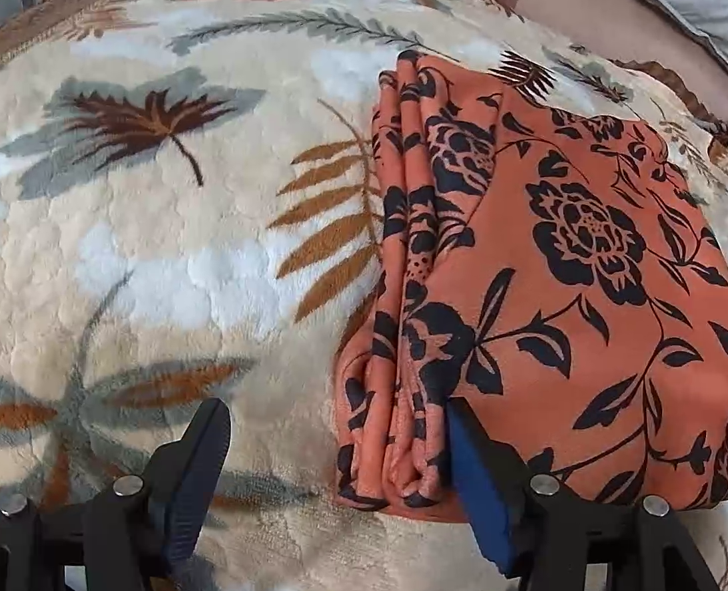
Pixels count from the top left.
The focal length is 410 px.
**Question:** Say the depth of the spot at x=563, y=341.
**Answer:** approx. 5.2 inches

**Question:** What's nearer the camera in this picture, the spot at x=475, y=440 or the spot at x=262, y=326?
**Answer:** the spot at x=475, y=440

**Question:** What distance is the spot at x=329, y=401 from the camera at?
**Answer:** approx. 5.7 inches

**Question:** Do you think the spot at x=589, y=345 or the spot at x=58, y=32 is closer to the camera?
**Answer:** the spot at x=589, y=345

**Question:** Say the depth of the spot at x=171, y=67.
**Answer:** approx. 9.2 inches

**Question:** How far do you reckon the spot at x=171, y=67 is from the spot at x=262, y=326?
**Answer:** approx. 8.5 inches

